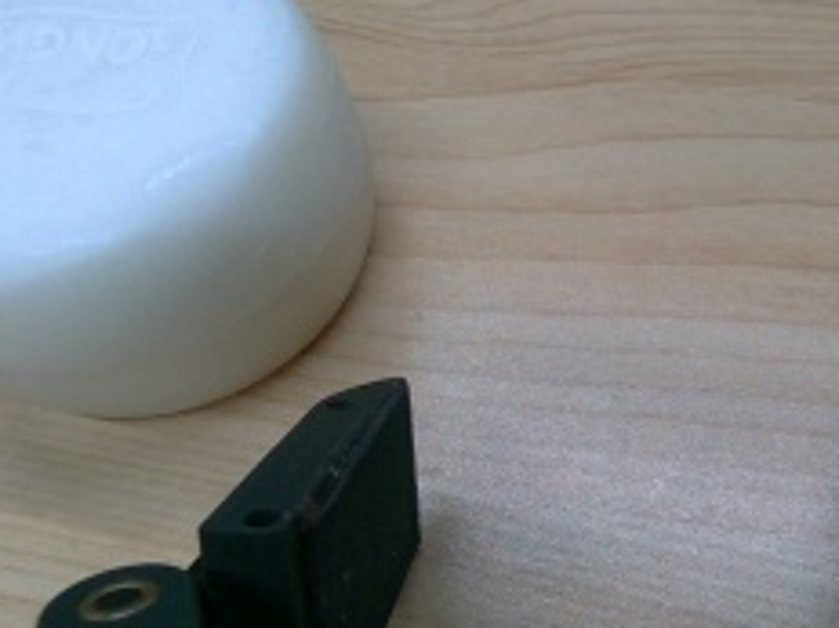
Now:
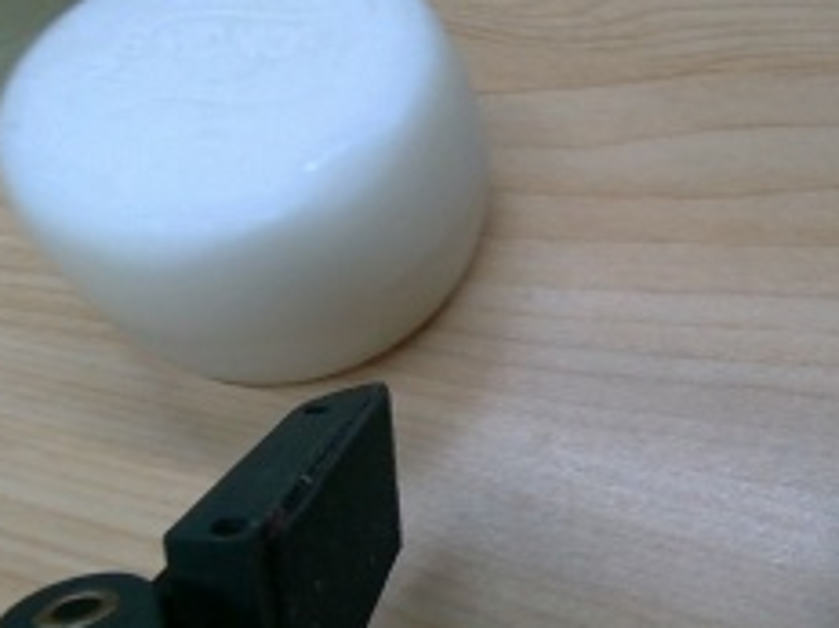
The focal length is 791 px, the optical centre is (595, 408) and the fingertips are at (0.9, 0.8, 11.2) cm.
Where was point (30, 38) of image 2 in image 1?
out of view
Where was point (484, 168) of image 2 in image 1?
[368, 180]
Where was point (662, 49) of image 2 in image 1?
[568, 55]
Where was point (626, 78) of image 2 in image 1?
[530, 85]
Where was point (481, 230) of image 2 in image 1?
[367, 247]
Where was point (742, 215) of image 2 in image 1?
[646, 232]
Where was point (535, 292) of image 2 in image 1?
[426, 314]
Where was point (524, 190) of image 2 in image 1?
[418, 204]
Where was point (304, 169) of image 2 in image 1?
[154, 181]
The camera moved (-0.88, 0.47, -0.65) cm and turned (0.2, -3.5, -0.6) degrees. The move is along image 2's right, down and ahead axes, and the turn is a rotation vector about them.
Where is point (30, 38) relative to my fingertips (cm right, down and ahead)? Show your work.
Match in image 1: out of view, so can't triangulate
Depth by eye ~ 15.1 cm
Right of the camera ~ -10.9 cm
Down from the camera ~ -7.2 cm
From the fingertips = (right, down, depth) - fingertips = (-10.9, -7.2, 15.1) - (0.9, 0.8, 11.2) = (-11.8, -8.0, 3.9) cm
Between the fingers? no
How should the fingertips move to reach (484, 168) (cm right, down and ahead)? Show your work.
Match in image 1: (368, 180)
Lens distortion: small
Without the rotation = (368, 180) rotated by (-0.2, 3.5, 0.6) degrees = (422, 184)
Parallax in x = 422 - 484 = -62 px
Pixels from centre = 422 - 595 = -173 px
Depth = (focal length * move right - pixels from centre * move ahead) / parallax = (791 * (-0.88) - (-173) * (-0.65)) / (-62) = (-696.08 - 112.45) / (-62) = -808.53 / (-62) = 13.0 cm
Right of the camera = (x - centre x) * depth / focal length = (484 - 595) * 13.0 / 791 = -1.8 cm
Down from the camera = (y - centre y) * depth / focal length = (168 - 408) * 13.0 / 791 = -3.9 cm
From the fingertips = (right, down, depth) - fingertips = (-1.8, -3.9, 13.0) - (0.9, 0.8, 11.2) = (-2.7, -4.7, 1.8) cm
Between the fingers? no
